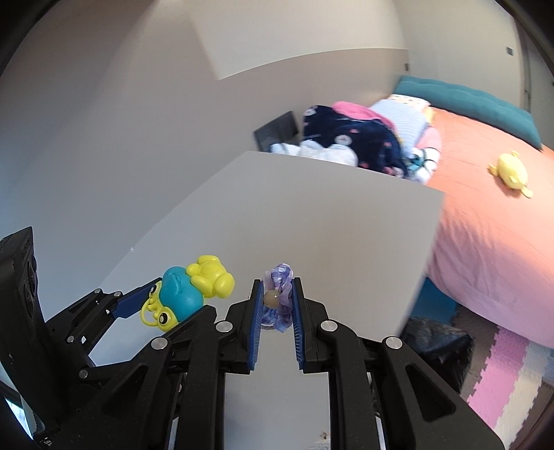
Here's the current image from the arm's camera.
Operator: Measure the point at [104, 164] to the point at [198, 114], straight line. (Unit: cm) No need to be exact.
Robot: roughly 24 centimeters
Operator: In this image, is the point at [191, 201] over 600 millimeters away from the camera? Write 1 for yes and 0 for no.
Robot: 0
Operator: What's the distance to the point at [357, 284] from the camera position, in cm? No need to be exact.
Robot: Around 22 centimeters.
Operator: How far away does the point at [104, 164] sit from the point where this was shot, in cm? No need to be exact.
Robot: It's about 30 centimeters away.
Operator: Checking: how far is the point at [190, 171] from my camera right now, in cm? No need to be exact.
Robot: That's 46 centimeters.
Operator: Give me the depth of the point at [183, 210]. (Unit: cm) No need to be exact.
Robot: The depth is 44 centimeters.
